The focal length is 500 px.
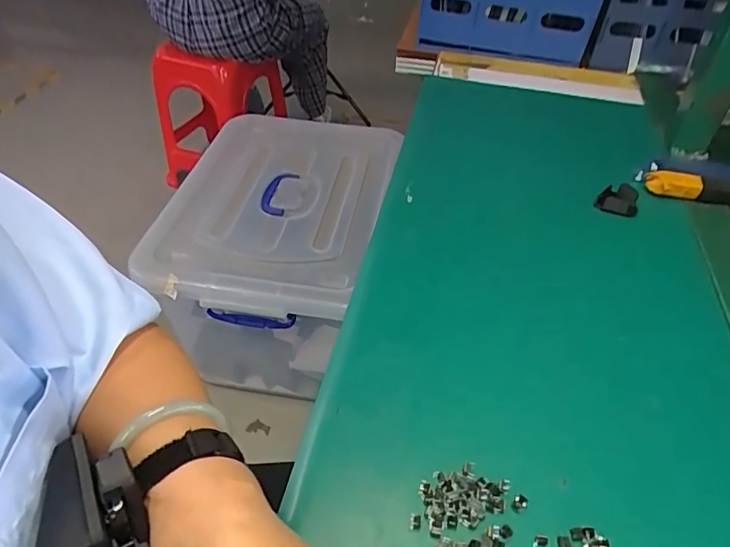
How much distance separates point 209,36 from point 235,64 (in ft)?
0.336

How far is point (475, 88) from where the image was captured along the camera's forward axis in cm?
73.3

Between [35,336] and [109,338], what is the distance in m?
0.052

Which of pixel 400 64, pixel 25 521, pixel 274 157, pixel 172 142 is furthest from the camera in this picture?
pixel 172 142

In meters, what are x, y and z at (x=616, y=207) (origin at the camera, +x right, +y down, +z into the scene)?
(0.251, -0.066, 0.496)

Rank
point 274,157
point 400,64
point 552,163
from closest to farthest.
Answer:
point 552,163
point 400,64
point 274,157

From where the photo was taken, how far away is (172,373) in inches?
11.86

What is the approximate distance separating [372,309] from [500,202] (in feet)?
1.163

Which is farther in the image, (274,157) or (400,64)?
(274,157)

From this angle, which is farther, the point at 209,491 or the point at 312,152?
the point at 312,152

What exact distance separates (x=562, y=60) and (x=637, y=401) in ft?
1.712

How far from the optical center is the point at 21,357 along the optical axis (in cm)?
24.4

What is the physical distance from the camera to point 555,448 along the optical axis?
2.524ft

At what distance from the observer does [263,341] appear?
109.6 cm

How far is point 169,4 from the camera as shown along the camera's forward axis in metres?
1.396

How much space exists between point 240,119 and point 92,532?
4.351 ft

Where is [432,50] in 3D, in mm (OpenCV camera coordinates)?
(109, -361, 807)

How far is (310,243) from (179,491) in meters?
0.770

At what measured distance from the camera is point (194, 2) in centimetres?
136.6

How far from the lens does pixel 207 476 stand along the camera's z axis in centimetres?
23.6

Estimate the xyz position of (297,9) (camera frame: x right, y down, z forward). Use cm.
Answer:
(-19.9, -77.5, 146.1)

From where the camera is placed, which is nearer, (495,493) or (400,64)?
(495,493)

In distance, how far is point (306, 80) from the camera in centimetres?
185.7
